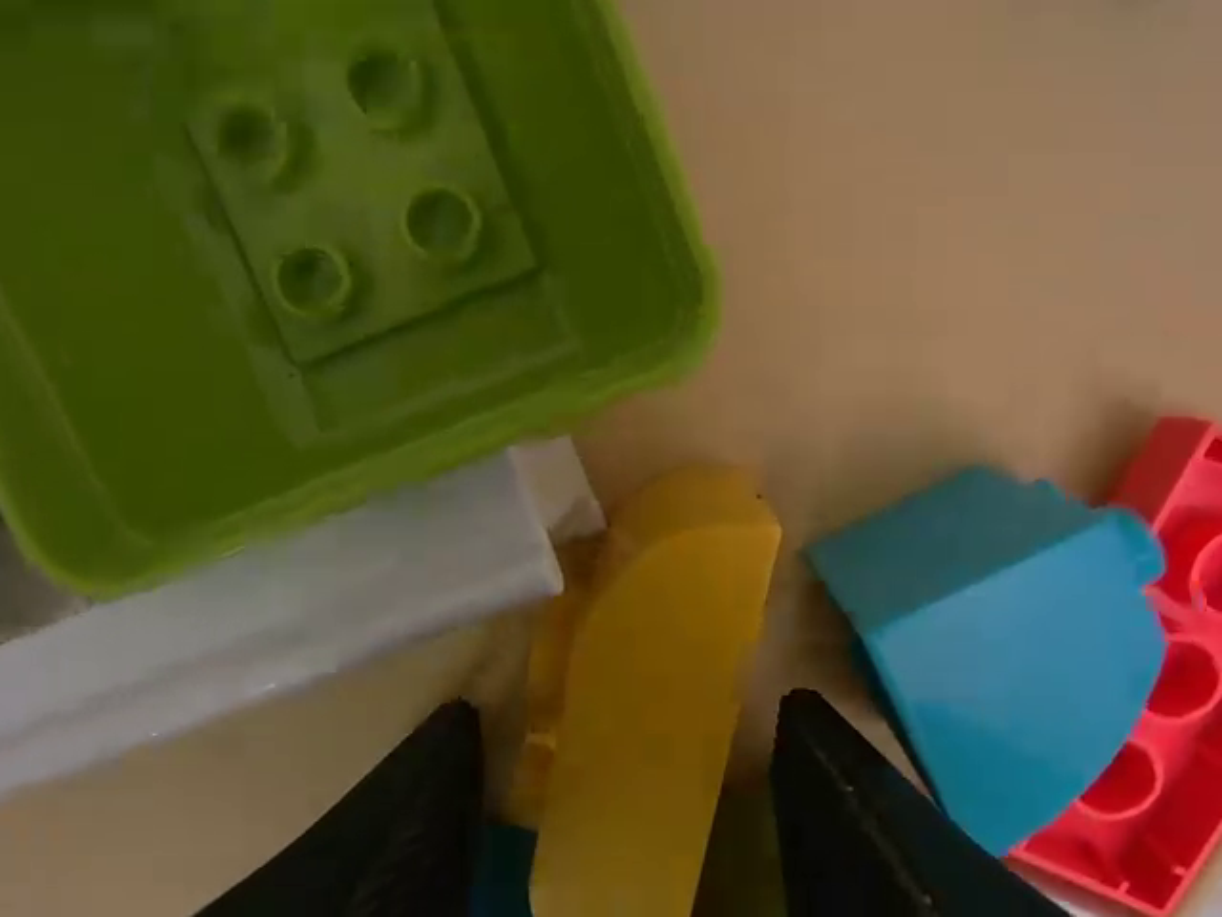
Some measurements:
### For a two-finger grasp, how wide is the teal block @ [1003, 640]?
3.3 cm

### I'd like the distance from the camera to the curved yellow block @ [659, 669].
8.2 cm

